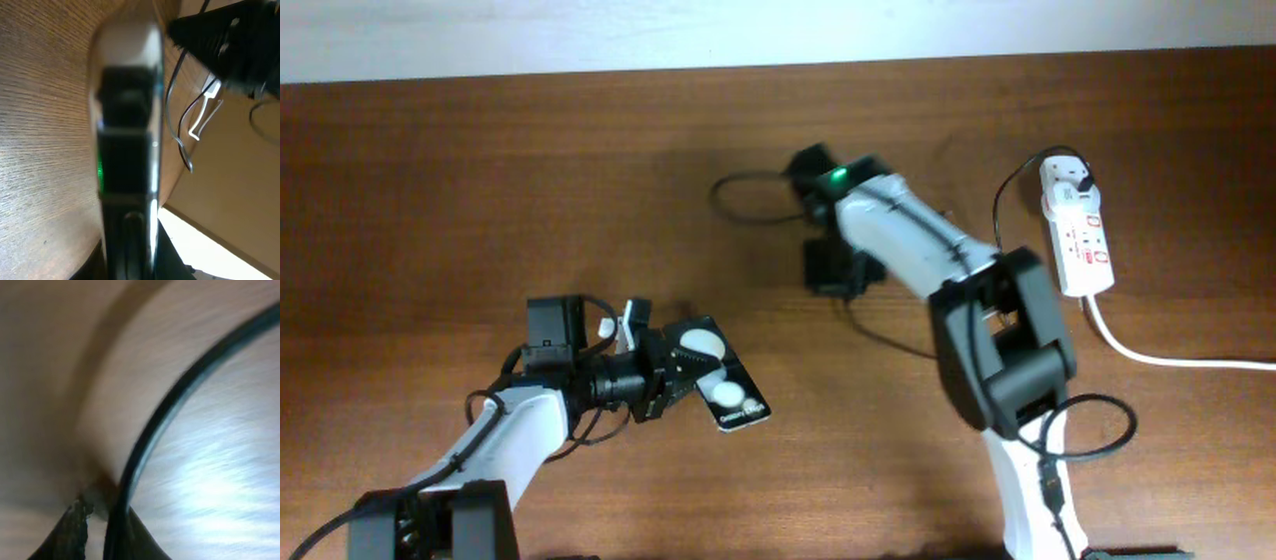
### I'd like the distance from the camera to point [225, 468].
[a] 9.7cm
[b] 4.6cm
[a]

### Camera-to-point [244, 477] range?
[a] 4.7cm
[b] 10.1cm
[b]

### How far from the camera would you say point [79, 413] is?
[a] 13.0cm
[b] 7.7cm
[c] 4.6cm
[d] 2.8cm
[b]

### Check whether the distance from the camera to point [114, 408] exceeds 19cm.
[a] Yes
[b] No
[b]

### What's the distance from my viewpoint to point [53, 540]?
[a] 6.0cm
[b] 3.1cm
[a]

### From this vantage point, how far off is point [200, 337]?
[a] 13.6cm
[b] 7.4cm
[b]

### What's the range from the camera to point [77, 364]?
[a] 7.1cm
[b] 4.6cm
[a]

